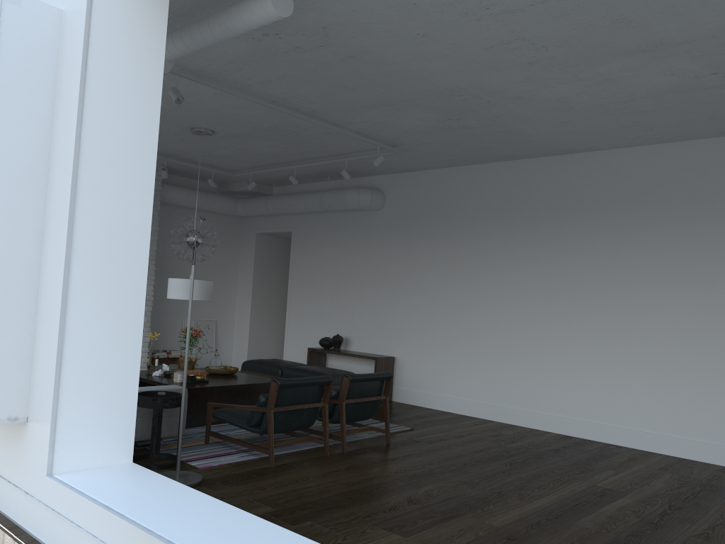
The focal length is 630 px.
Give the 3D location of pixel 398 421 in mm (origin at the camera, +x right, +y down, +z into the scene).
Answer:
(415, 1729, 7286)

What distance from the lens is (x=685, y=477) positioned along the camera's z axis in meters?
5.52

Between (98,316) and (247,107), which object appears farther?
(247,107)

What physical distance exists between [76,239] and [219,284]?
8546 millimetres

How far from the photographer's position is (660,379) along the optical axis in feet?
21.2

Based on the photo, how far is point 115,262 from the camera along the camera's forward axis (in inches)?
105

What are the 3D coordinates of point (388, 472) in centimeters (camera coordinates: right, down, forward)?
(21, 161, 504)

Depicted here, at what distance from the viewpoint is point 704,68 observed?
15.1ft

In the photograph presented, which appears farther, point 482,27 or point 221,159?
point 221,159

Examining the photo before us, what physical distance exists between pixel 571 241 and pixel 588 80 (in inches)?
102

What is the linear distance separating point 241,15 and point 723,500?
4.89 meters

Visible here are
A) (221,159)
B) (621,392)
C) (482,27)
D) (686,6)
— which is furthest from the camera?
(221,159)

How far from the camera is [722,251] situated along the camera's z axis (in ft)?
20.3

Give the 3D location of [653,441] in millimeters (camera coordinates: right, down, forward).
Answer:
(2998, 1745, 6460)

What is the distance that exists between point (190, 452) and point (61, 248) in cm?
245

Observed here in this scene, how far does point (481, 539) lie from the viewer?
371cm

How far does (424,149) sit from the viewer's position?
756 cm

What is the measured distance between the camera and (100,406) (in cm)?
264

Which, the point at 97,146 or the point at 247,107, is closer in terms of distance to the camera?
the point at 97,146

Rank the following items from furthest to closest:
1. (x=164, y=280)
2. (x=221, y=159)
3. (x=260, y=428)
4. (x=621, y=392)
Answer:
(x=164, y=280) > (x=221, y=159) > (x=621, y=392) > (x=260, y=428)

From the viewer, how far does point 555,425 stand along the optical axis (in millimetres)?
7167

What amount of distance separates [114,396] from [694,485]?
15.7 feet

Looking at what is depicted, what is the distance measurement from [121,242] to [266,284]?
8.61 m
